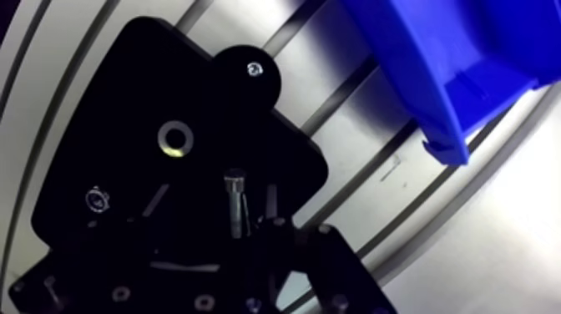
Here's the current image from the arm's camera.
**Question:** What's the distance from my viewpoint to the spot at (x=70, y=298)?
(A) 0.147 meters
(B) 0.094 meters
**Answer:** (B) 0.094 meters

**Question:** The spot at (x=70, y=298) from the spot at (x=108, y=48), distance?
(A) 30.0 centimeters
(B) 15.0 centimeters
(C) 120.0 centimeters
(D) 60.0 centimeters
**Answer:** (B) 15.0 centimeters

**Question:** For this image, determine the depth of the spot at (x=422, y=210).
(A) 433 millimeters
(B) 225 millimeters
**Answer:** (B) 225 millimeters

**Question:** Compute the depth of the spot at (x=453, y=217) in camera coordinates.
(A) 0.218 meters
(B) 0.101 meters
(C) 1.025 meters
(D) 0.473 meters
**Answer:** (A) 0.218 meters

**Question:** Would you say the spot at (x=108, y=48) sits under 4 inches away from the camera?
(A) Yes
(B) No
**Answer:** (B) No

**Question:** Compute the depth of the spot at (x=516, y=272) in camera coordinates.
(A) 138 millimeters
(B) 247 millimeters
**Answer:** (B) 247 millimeters

